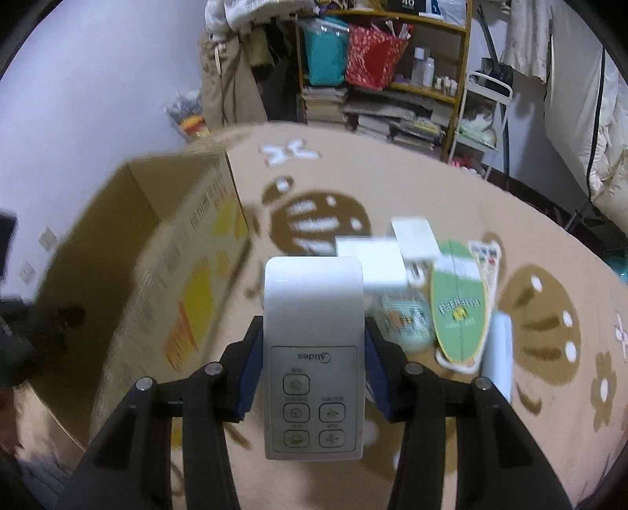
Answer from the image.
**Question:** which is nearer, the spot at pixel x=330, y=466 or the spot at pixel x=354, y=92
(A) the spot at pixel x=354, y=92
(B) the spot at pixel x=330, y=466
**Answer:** (B)

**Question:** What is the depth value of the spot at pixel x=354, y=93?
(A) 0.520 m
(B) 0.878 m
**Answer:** (B)

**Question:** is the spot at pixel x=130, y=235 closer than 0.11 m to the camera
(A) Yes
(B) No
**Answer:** (B)

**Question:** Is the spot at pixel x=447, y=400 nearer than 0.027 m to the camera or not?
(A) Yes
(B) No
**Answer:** (B)

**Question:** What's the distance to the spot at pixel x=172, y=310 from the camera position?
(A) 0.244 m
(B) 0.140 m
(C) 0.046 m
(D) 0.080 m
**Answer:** (B)

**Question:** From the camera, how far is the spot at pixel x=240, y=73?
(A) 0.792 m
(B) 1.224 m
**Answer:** (A)

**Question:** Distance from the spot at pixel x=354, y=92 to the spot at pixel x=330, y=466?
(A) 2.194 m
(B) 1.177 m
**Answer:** (B)

